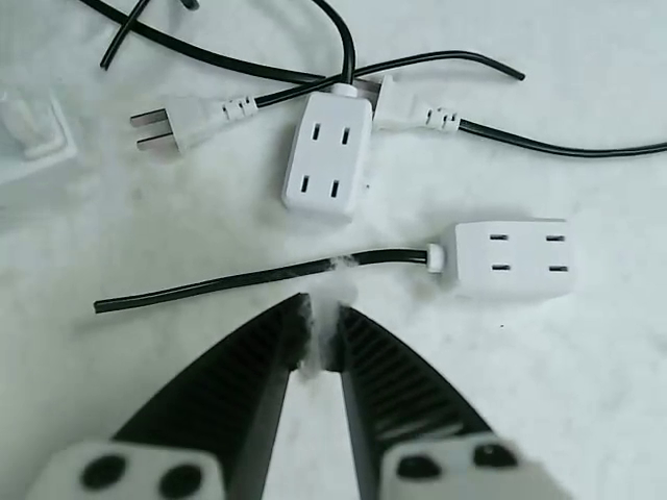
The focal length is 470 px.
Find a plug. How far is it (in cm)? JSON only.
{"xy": [329, 148], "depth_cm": 18.3}
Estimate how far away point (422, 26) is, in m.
0.227
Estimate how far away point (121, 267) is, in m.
0.191
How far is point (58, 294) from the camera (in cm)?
18.7
